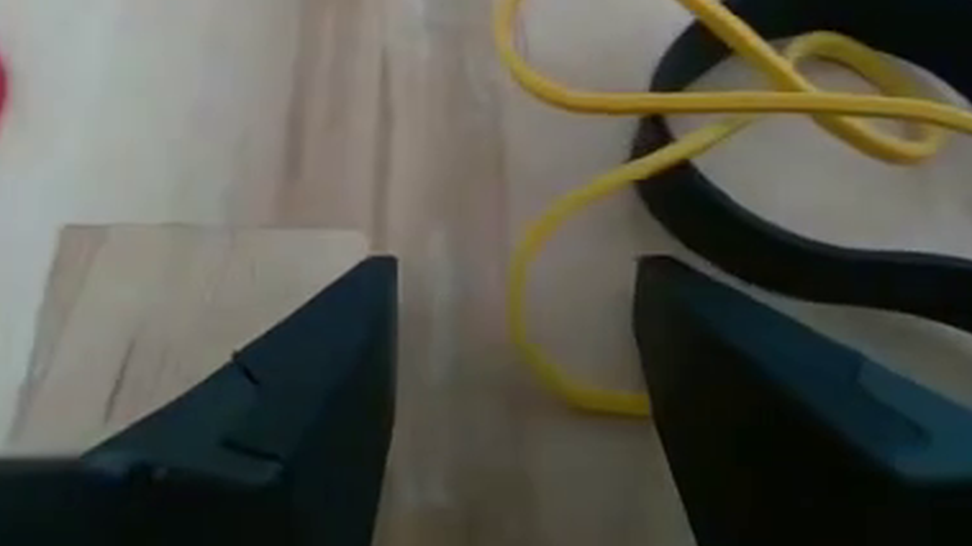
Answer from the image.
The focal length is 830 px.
Across and up/down, how far is the yellow strip located at (798, 98) from where the TCP is pointing?
[A] right 1.4 inches, then down 1.0 inches
[B] right 1.4 inches, then up 1.0 inches
[C] left 1.4 inches, then up 1.0 inches
[D] left 1.4 inches, then down 1.0 inches
[B] right 1.4 inches, then up 1.0 inches
What's the approach distance from the fingertips to the yellow strip located at (798, 98)?
0.3 inches
